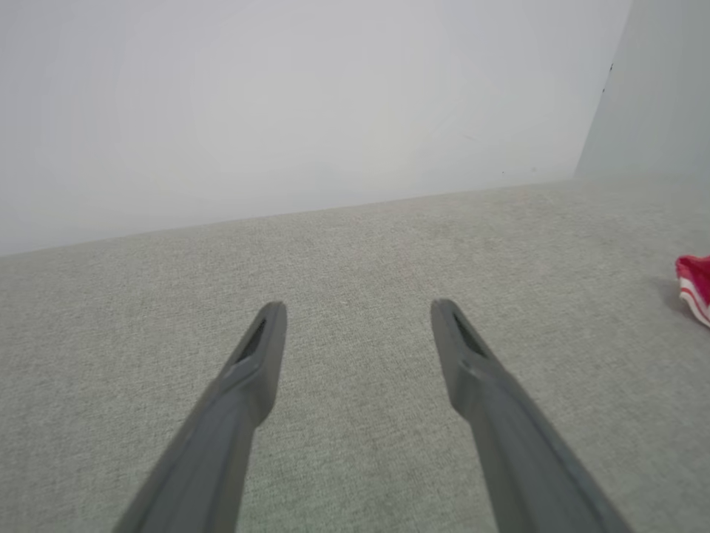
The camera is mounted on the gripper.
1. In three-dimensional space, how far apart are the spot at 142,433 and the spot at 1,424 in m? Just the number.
0.076
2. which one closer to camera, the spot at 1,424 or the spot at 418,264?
spot at 1,424
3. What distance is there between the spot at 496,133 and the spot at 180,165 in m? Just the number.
0.493
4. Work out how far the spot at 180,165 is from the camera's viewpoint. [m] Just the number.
0.474
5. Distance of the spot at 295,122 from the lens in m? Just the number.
0.491
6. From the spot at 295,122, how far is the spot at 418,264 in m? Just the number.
0.313
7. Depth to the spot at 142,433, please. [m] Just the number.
0.176
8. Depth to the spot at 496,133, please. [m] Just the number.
0.608
